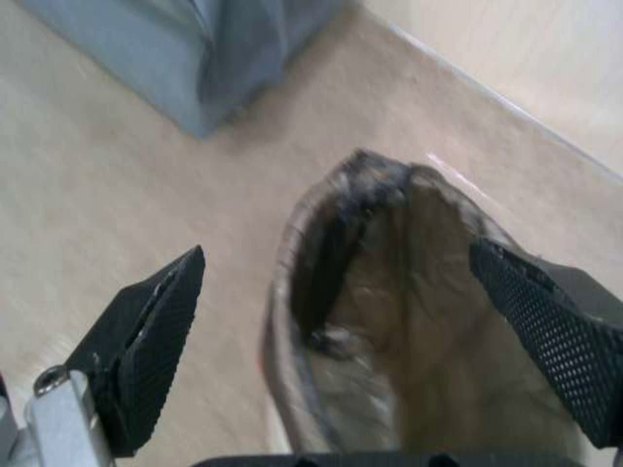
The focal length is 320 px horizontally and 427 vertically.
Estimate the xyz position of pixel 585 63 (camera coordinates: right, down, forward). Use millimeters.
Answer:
(756, -363, 875)

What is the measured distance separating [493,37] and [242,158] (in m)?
0.821

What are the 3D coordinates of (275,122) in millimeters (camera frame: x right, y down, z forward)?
(-78, -190, 697)

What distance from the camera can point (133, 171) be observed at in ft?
1.767

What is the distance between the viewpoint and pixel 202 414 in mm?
413

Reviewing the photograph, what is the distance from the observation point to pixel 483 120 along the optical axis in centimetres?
98.7

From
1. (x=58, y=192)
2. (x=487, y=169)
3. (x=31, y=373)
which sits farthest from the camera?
(x=487, y=169)

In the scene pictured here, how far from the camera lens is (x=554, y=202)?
90.7cm

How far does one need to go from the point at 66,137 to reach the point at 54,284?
8.03 inches

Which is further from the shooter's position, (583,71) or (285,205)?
(583,71)

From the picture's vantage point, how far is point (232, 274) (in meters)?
0.515

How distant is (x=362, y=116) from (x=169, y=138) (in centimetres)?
44.9

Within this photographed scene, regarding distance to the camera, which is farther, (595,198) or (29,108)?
(595,198)

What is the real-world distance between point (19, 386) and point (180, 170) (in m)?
0.316

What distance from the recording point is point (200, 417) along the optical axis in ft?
1.348

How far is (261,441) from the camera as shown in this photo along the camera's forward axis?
420mm

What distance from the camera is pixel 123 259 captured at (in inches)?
18.57

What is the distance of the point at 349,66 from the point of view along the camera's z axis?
0.879 meters

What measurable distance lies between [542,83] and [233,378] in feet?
3.484

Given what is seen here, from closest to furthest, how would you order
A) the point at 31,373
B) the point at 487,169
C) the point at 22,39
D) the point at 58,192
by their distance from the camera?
the point at 31,373 < the point at 58,192 < the point at 22,39 < the point at 487,169

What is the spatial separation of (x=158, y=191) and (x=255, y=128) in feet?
0.734

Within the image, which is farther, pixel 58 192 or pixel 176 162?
pixel 176 162

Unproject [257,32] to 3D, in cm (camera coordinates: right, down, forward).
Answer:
(-8.6, -24.7, 50.9)
